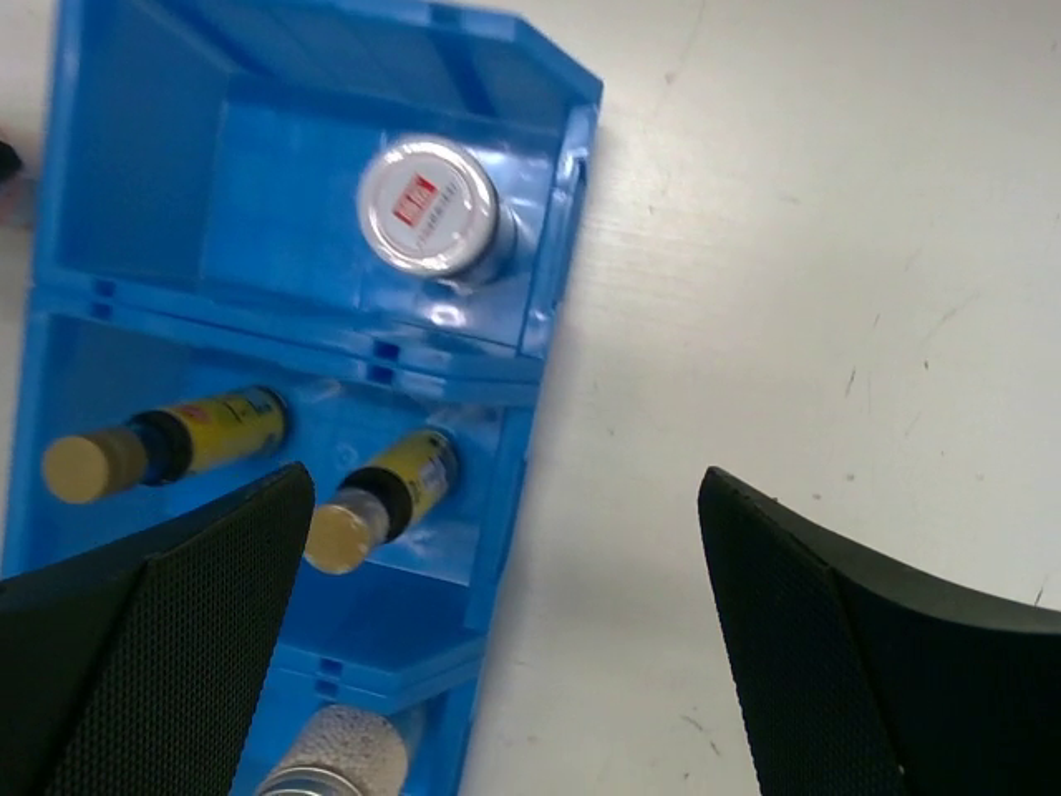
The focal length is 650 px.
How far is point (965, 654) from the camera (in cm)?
5.8
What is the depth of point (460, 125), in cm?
37.4
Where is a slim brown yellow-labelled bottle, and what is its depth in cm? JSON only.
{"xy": [159, 446], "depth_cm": 29.2}
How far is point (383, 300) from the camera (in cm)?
39.3
